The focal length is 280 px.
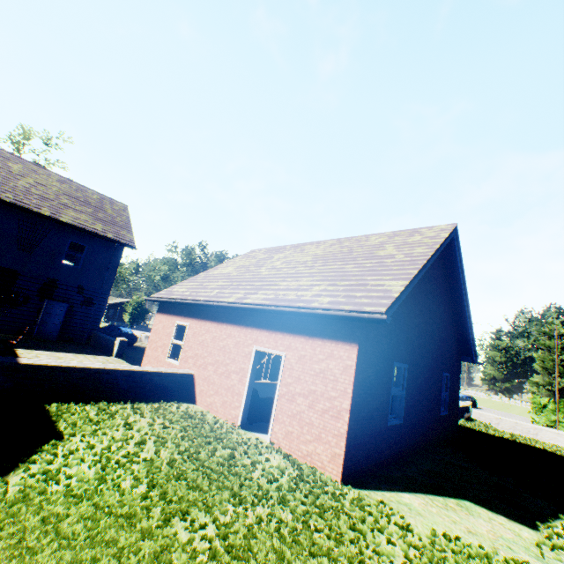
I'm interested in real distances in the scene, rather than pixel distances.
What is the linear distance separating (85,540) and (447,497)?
6.32 meters

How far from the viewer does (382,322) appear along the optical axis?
5.60m

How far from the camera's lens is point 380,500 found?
4973mm

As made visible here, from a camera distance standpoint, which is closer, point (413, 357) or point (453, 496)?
point (453, 496)

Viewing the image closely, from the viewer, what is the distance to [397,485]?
6004 mm

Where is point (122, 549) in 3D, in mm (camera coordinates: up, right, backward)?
(-2727, -1622, -2875)

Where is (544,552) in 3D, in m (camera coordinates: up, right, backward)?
(-4.25, 4.13, -4.44)

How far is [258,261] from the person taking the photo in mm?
14094

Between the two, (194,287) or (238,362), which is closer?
(238,362)

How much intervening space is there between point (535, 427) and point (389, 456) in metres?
25.1

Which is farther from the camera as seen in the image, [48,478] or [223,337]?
[223,337]

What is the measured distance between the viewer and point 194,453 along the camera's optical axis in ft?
18.0

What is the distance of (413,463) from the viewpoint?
7.71 metres

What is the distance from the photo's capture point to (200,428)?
6762 mm

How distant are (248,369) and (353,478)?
3616 millimetres

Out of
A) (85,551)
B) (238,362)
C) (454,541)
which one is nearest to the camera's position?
(85,551)

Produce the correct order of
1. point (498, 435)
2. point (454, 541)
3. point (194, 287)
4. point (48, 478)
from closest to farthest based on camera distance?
point (48, 478) → point (454, 541) → point (194, 287) → point (498, 435)

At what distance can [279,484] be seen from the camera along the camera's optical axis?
16.1ft

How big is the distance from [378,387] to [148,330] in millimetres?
72716

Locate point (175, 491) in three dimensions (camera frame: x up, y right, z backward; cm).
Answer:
(-302, -153, -407)

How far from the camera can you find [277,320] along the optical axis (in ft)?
25.8

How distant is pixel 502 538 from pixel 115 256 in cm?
2183

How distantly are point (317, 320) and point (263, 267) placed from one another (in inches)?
234
